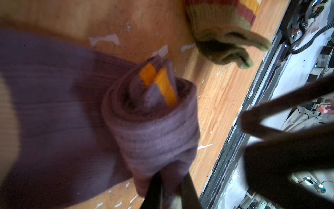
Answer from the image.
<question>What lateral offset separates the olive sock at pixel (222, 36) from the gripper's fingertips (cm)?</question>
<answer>3.2 centimeters to the right</answer>
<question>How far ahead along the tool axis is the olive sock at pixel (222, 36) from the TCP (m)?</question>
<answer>0.016 meters</answer>
